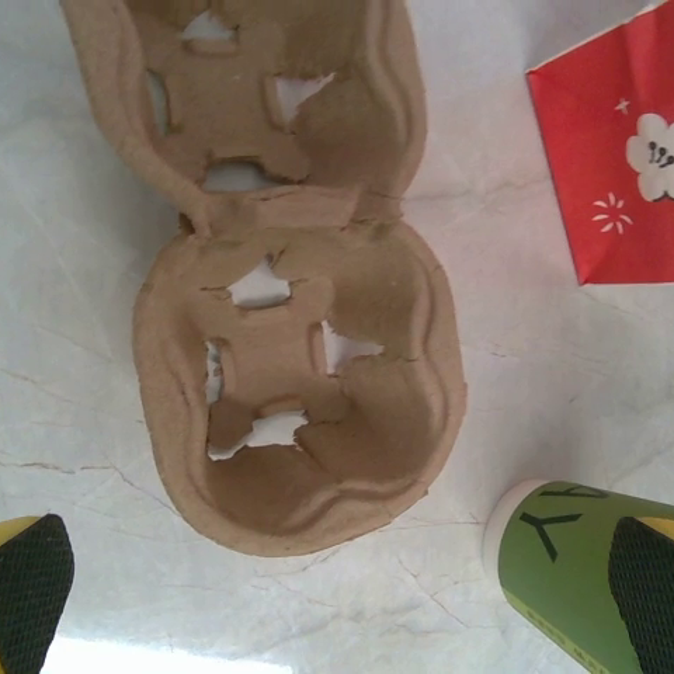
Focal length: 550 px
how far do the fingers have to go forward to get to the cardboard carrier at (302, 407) About 4.5 inches along the axis.
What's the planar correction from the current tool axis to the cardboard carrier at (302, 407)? Move the gripper 0.5 inches left and 1.8 inches down.
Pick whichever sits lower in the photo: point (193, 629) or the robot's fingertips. In the photo, point (193, 629) appears lower than the robot's fingertips.
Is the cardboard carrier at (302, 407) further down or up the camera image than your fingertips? The cardboard carrier at (302, 407) is further up in the camera image.
